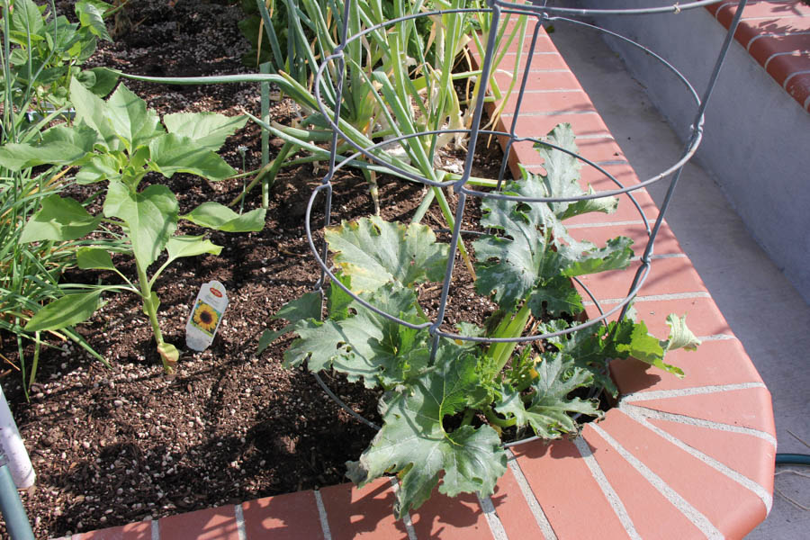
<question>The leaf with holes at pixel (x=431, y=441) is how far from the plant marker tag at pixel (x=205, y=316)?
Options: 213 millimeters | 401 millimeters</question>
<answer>401 millimeters</answer>
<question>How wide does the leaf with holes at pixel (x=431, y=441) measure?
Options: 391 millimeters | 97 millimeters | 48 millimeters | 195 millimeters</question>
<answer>195 millimeters</answer>
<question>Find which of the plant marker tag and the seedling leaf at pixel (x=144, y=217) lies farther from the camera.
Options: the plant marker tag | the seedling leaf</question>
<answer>the plant marker tag</answer>
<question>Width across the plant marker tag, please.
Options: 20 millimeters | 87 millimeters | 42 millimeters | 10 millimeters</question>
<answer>42 millimeters</answer>
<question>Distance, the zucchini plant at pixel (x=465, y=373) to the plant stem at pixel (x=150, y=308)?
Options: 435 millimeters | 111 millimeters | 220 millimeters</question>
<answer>435 millimeters</answer>
